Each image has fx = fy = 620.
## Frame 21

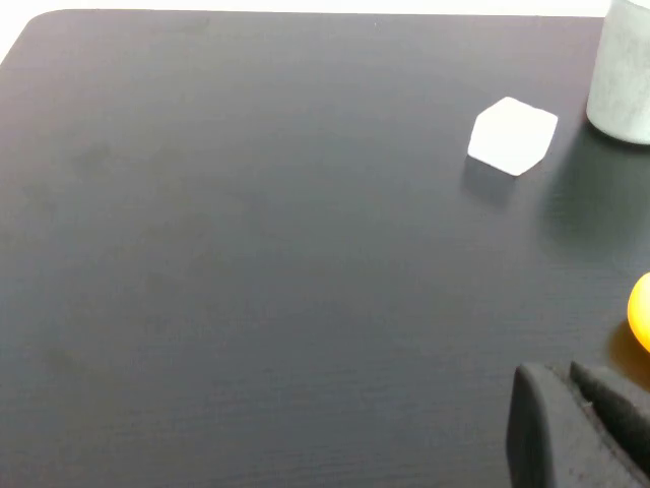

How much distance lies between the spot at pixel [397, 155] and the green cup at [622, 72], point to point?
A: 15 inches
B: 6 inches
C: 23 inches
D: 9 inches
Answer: B
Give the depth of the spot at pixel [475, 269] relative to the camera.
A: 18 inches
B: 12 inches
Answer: B
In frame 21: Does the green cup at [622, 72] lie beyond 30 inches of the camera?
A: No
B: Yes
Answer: A
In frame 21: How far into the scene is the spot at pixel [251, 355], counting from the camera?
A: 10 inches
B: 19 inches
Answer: A
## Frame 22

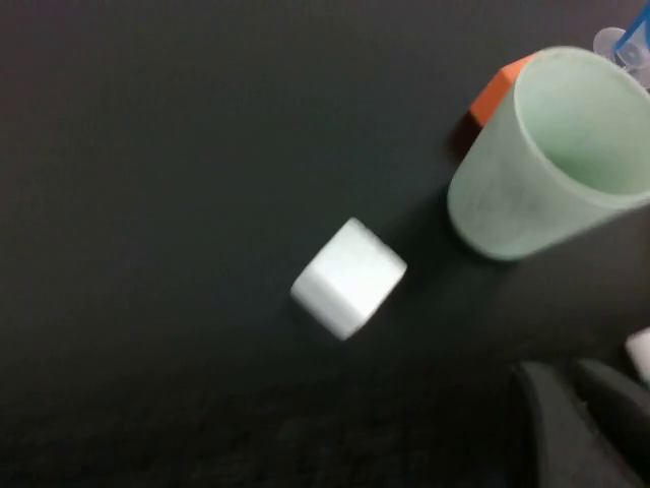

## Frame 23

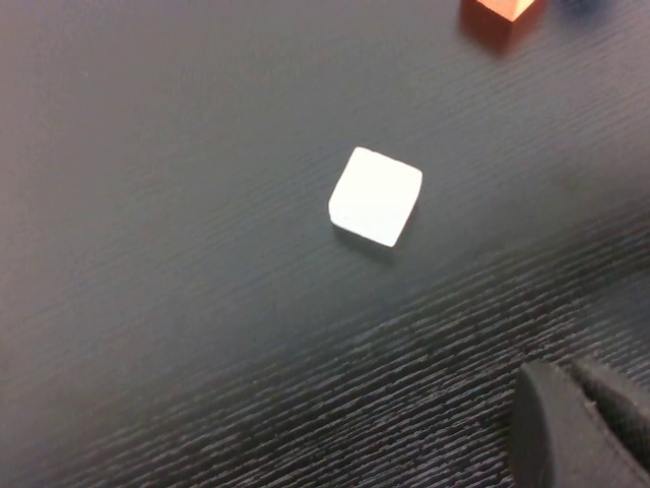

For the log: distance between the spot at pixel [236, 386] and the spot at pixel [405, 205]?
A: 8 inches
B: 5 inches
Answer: B
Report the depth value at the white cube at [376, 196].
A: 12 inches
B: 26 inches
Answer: A
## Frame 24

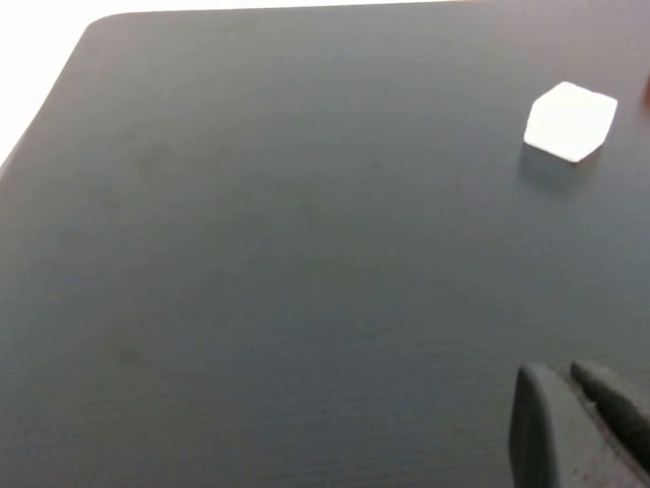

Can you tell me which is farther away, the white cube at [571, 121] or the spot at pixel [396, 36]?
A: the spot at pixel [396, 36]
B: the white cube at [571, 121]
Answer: A
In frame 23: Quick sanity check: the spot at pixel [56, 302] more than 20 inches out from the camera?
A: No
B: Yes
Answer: A
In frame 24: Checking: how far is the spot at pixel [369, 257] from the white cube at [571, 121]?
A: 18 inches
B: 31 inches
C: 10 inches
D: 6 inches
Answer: D
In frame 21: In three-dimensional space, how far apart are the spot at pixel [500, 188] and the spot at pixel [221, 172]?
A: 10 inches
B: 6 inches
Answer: B
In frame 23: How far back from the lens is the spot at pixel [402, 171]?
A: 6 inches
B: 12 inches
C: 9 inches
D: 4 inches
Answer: B
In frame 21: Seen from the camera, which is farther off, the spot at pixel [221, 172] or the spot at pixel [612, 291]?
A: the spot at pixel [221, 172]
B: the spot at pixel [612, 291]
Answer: A
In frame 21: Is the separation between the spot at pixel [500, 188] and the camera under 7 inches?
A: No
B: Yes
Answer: A
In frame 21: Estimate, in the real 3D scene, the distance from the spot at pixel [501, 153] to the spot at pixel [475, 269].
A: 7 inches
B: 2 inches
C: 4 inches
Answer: C
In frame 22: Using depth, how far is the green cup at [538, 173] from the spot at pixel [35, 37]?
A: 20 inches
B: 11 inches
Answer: B
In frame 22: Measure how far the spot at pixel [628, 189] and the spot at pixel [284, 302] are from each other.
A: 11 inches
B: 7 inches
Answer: B
